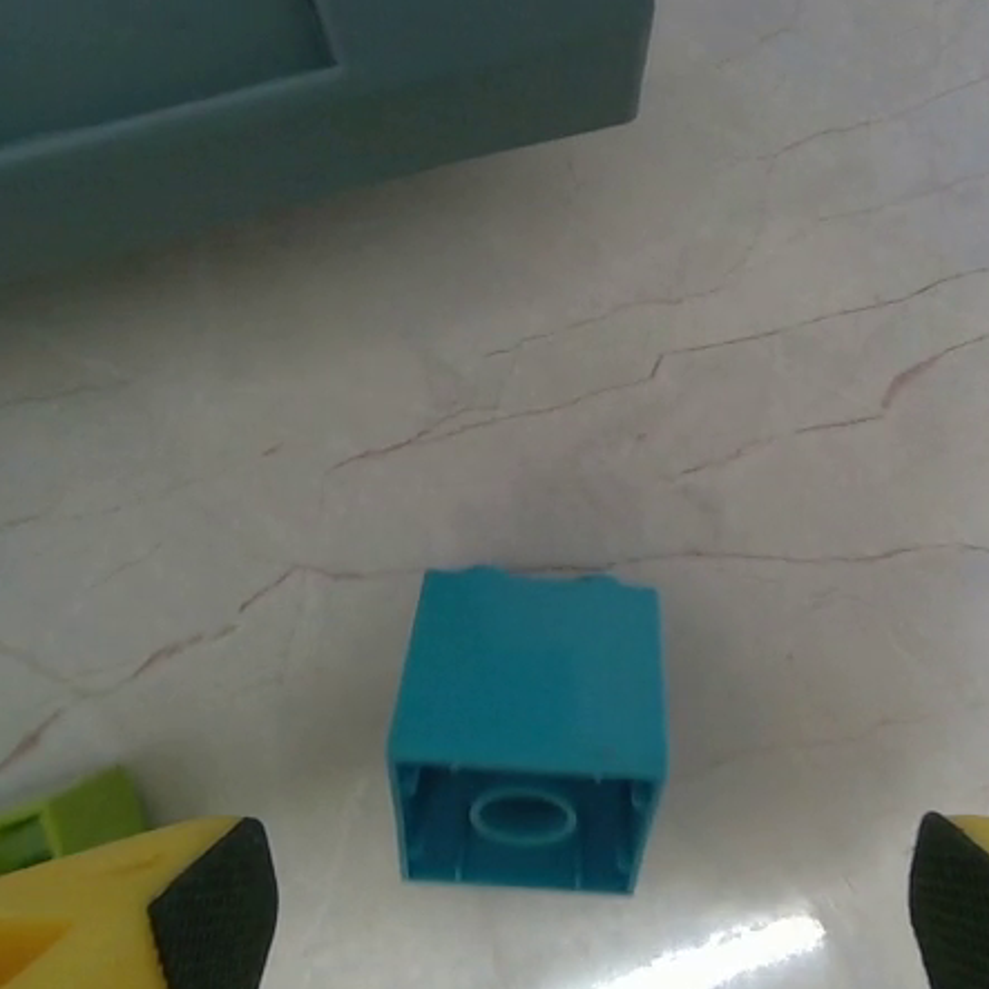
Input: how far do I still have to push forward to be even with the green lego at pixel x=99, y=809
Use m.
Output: roughly 0.020 m
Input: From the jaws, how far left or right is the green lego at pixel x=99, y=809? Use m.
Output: left by 0.066 m
